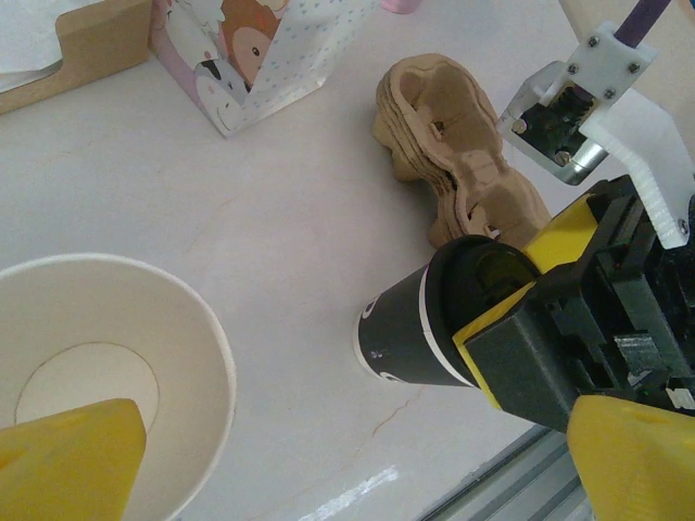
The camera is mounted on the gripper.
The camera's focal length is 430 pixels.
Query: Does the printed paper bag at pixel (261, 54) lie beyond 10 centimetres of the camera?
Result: Yes
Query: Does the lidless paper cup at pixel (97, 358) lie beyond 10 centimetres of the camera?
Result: Yes
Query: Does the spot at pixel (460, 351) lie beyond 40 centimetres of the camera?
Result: No
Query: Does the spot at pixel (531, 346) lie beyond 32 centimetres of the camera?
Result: No
